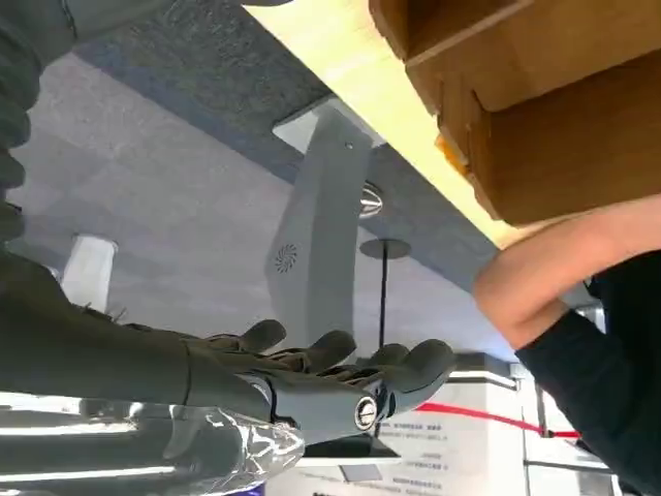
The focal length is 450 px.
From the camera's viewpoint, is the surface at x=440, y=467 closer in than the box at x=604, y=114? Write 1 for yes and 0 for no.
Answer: 0
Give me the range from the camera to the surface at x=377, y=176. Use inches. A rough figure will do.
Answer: 73 inches
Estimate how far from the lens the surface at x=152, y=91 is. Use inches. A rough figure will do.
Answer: 59 inches
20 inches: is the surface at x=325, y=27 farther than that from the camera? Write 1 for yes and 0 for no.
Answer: 0
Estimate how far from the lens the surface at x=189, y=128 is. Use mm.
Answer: 1677 millimetres
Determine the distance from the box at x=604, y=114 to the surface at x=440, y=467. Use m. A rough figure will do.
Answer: 5.09 metres
